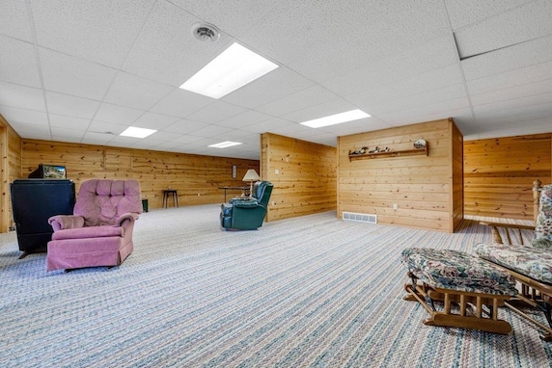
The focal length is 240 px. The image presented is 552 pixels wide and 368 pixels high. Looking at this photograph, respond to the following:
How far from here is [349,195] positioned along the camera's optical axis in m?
5.98

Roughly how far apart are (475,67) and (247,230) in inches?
155

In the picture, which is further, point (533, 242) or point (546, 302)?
point (533, 242)

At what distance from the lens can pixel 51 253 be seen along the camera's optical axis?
89.2 inches

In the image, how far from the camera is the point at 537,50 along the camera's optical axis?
2.25 m

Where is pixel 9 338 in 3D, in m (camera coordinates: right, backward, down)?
(-1.62, -1.35, 0.94)

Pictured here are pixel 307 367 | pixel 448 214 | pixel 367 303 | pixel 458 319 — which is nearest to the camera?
pixel 307 367

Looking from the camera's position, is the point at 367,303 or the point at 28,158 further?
the point at 28,158

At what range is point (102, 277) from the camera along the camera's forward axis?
2.25 meters

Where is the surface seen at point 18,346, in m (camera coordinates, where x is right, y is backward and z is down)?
(-1.49, -1.29, 0.94)

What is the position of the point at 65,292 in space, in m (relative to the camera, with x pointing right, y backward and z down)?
(-1.82, -1.94, 0.93)

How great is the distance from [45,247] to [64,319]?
222 cm

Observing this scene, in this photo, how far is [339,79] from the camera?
2.83m

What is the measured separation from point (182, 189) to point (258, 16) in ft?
28.5

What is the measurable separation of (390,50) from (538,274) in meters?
1.98

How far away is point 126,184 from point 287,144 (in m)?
4.01

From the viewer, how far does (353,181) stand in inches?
234

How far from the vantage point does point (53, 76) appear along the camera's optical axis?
256 cm

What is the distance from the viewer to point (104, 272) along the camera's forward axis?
2.40m

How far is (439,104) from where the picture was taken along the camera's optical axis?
3790 millimetres

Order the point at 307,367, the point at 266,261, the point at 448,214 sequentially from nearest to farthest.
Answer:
1. the point at 307,367
2. the point at 266,261
3. the point at 448,214

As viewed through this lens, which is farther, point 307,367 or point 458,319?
point 458,319

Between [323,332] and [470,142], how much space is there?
801cm
